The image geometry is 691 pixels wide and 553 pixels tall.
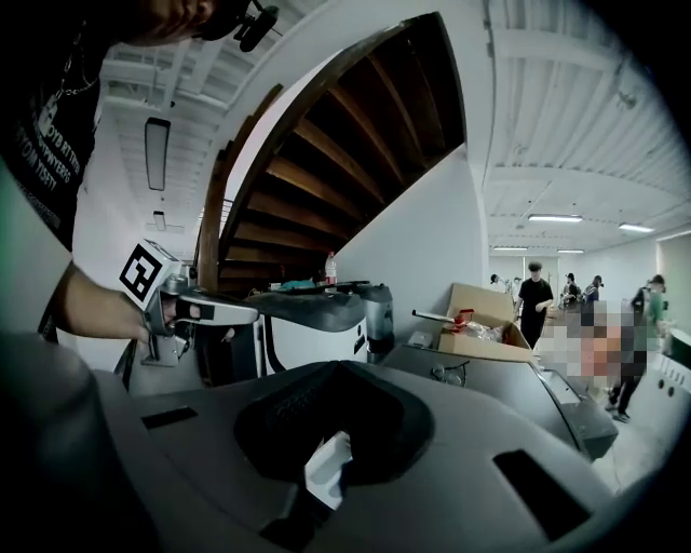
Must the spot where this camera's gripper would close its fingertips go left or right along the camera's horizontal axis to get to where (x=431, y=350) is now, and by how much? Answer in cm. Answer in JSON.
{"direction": "right", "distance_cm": 39.5}

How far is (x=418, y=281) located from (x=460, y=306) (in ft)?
1.53

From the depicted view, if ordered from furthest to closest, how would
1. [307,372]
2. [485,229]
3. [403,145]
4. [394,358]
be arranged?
1. [485,229]
2. [403,145]
3. [394,358]
4. [307,372]

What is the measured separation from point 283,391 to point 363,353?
0.78 m

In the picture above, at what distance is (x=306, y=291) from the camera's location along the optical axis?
72.9cm

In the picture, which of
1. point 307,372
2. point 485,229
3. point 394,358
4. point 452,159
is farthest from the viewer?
point 485,229

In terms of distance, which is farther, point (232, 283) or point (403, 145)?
point (232, 283)

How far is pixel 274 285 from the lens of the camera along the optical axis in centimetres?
94.9

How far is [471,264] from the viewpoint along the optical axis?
4.199 feet

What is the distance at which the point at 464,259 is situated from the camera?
1.31 metres

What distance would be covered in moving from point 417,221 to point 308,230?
43.73 inches

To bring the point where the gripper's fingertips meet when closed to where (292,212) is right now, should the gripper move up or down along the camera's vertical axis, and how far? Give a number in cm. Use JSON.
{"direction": "up", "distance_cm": 59.2}

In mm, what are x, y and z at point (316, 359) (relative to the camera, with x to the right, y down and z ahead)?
(-97, 290, 551)

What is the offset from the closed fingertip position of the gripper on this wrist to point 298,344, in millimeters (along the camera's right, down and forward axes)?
(-157, 181, 448)

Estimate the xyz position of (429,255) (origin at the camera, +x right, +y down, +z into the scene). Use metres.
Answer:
(0.836, -0.234, 1.473)

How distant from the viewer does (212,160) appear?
48.03 inches

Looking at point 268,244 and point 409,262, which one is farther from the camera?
point 409,262

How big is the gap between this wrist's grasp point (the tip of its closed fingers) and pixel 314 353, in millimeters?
504

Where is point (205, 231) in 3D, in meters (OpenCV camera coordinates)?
(-1.120, -0.388, 1.057)

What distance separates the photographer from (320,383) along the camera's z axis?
93 millimetres

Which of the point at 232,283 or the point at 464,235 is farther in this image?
the point at 232,283

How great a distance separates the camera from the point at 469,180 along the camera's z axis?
3.962 ft

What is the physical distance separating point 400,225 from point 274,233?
48.50 inches

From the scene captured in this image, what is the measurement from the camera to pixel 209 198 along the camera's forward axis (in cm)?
104.5

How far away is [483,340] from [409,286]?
3.092ft

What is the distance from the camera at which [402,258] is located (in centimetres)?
161.5

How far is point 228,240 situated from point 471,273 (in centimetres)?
208.1
